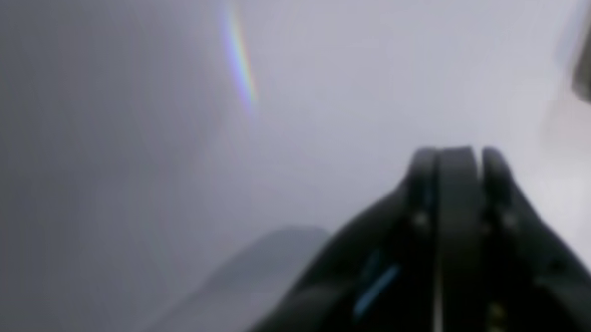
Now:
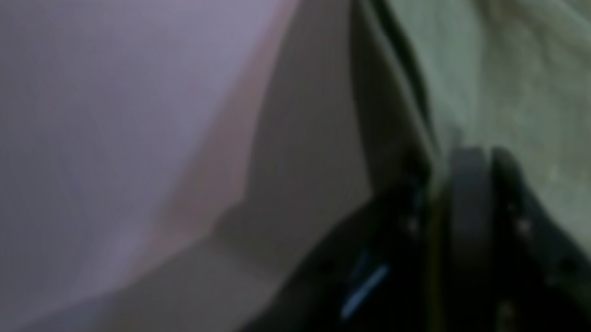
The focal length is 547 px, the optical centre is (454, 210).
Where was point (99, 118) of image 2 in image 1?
[274, 290]
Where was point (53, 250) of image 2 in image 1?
out of view
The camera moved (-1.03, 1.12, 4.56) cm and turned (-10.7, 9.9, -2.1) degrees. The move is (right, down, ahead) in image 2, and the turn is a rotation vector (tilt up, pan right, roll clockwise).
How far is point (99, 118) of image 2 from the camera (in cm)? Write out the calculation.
Match in image 1: (274, 290)
Lens distortion: small
Without the rotation = (274, 290) rotated by (10.7, -9.9, 2.1) degrees = (163, 180)
Parallax in x = 163 - 99 = 64 px
Pixels from centre = 163 - 454 = -291 px
Depth = (focal length * move right - pixels from centre * move ahead) / parallax = (547 * (-1.03) - (-291) * 4.56) / 64 = (-563.41 - (-1326.96)) / 64 = 763.55 / 64 = 11.9 cm
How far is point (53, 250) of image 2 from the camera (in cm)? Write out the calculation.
Match in image 1: out of view, so can't triangulate
Depth by eye ≈ 11.6 cm
